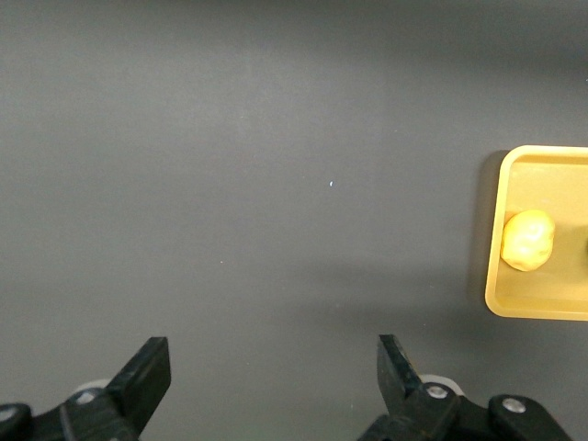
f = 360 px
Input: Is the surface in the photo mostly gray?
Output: Yes, it's mostly gray.
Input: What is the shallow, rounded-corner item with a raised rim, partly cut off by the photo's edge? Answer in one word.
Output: Tray
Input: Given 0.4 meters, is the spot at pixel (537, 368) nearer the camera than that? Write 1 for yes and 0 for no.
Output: 0
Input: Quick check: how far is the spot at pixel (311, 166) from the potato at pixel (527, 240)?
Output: 0.335 meters
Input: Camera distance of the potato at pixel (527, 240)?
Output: 0.512 meters
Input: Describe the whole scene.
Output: A plain gray surface fills most of the view. At the right edge, partly cut off, is a yellow tray holding a lumpy yellow object. Two black gripper fingers reach in from the bottom of the photo.
